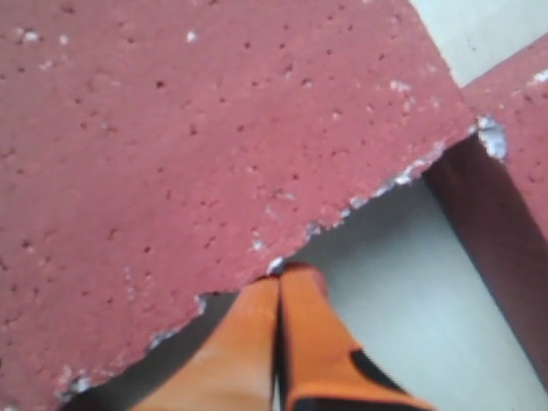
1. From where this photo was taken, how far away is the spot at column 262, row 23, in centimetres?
The camera is 10.3 cm from the spot at column 262, row 23.
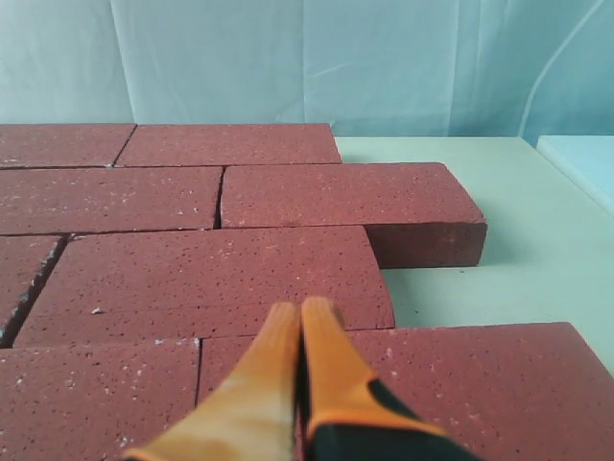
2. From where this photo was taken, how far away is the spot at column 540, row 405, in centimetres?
The camera is 25.5 cm from the spot at column 540, row 405.
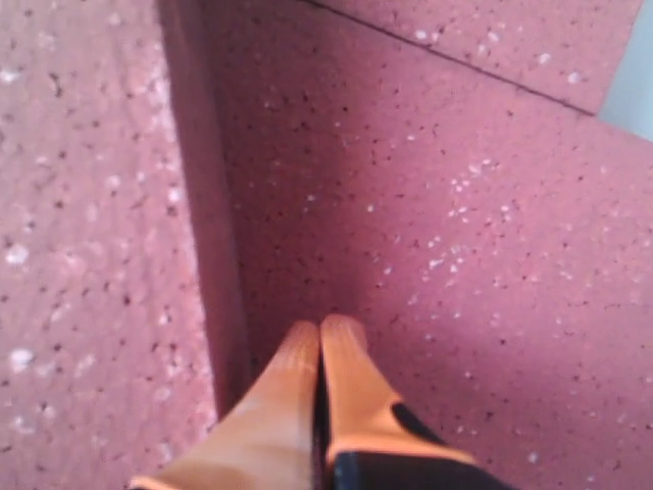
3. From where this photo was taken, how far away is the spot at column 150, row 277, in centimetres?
The camera is 9.2 cm from the spot at column 150, row 277.
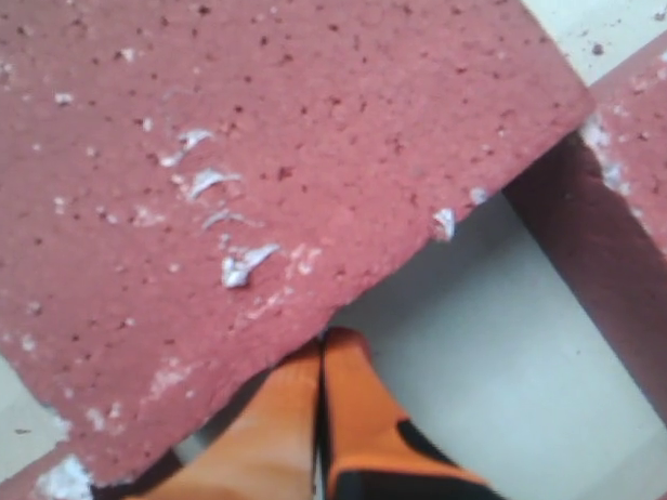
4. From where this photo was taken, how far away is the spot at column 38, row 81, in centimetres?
The camera is 10.0 cm from the spot at column 38, row 81.
